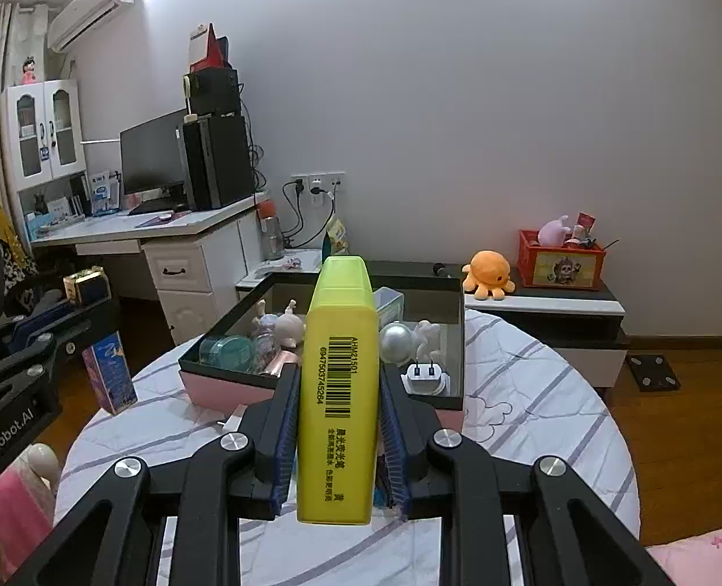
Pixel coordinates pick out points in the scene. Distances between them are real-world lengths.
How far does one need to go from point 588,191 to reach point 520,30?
0.69 meters

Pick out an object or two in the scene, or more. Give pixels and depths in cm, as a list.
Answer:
- yellow highlighter (340,386): 10.3 cm

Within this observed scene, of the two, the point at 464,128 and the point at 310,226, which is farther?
the point at 310,226

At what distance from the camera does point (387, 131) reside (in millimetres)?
1294

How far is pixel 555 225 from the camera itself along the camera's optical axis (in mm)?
1144

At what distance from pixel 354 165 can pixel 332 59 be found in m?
0.46

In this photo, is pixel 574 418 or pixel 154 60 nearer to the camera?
pixel 574 418

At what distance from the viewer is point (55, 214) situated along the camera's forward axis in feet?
5.34

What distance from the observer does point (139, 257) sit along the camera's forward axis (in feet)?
6.45

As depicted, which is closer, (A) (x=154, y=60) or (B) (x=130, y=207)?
(A) (x=154, y=60)

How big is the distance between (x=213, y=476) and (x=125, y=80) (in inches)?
88.96

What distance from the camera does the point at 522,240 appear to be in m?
1.25

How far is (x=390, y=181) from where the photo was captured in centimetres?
137.9

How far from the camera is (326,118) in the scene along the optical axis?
132.3 centimetres

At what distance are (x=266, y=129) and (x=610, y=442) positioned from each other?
5.139 feet

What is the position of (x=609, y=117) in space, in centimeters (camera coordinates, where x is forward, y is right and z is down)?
(102.7, 100.2, -67.9)

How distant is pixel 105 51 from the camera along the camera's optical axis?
136.2 cm

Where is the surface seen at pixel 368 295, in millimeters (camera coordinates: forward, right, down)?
(128, 3, 1)
